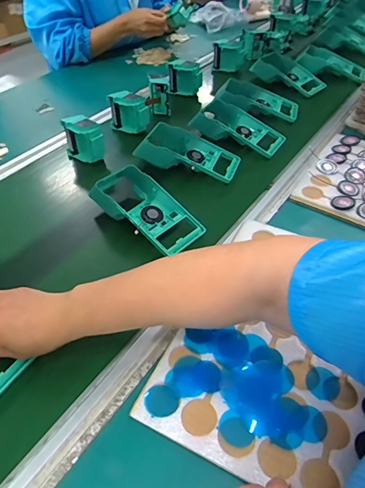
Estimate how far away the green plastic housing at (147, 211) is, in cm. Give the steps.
Edges: (106, 175), (187, 248)
Real size ≈ 16.9 cm
Size in pixels = √((187 - 106)² + (248 - 175)²) = 109 px
Focal length ≈ 380 px
Depth = focal length × real size / size in pixels = 380 × 16.9 / 109 = 58.9 cm
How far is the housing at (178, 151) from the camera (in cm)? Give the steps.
Edges: (145, 136), (234, 175)
Real size ≈ 18.0 cm
Size in pixels = √((234 - 145)² + (175 - 136)²) = 97 px
Depth = focal length × real size / size in pixels = 380 × 18.0 / 97 = 70.5 cm
